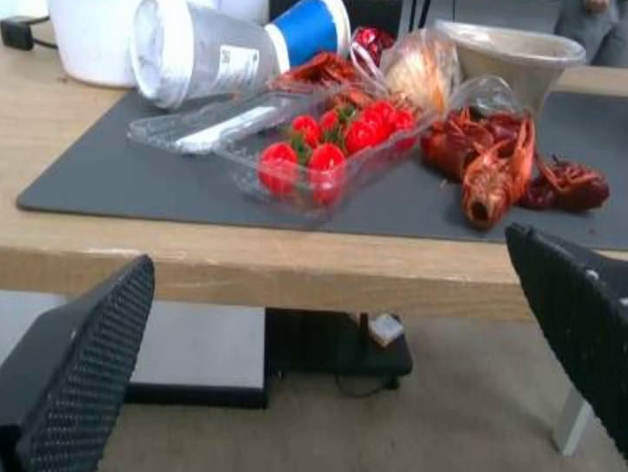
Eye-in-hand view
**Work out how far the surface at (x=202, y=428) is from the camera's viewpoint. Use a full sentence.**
The range from the camera to the surface at (x=202, y=428) is 105.5 cm.

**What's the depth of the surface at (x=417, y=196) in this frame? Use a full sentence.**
The surface at (x=417, y=196) has a depth from the camera of 30.7 cm.

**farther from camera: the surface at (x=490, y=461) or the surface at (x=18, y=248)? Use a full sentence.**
In this photo, of the surface at (x=490, y=461) and the surface at (x=18, y=248), the more distant one is the surface at (x=490, y=461).

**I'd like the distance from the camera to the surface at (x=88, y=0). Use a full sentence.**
The camera sees the surface at (x=88, y=0) at a depth of 40.4 cm.

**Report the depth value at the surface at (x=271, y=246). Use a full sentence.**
Along the camera's viewing axis, the surface at (x=271, y=246) is 24.2 cm out.

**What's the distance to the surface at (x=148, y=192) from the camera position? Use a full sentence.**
Looking through the camera, the surface at (x=148, y=192) is about 27.2 cm away.

